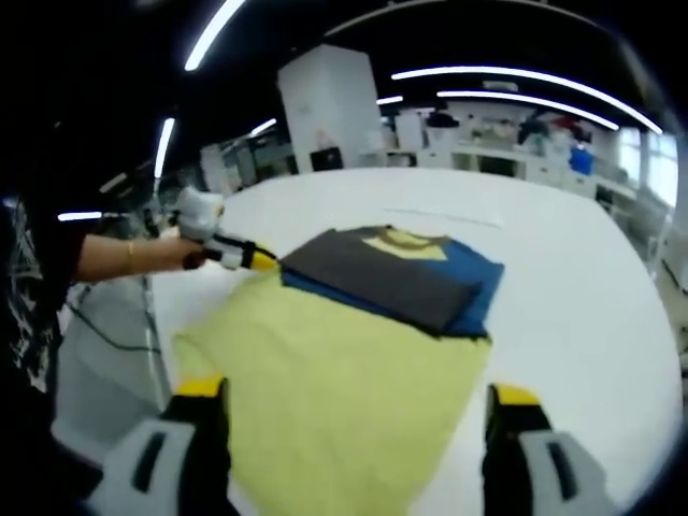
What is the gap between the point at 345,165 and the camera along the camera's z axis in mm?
2655

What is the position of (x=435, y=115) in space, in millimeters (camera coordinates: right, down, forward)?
(1583, -3105, 3269)

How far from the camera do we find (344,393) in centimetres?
18.0

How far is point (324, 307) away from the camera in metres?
0.28

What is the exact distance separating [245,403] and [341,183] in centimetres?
95.6

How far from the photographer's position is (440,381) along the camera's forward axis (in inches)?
6.76

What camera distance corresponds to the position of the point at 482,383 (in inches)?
6.26

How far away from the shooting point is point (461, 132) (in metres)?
3.90

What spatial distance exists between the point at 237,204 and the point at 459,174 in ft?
3.83

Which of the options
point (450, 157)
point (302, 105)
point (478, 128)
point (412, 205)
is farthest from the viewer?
point (478, 128)

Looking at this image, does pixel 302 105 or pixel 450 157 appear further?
pixel 302 105

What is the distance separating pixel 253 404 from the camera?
0.583 feet

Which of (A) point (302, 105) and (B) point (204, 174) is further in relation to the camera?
(B) point (204, 174)

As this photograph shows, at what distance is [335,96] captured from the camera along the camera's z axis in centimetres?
217.3

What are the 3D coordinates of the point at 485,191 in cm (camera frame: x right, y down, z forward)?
(42.1, -27.4, 59.1)

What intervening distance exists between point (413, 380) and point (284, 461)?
0.433ft

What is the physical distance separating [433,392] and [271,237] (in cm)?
50.6

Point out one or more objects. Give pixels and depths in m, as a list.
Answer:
- folded shirt (392, 277): 0.298 m
- yellow template (344, 392): 0.181 m
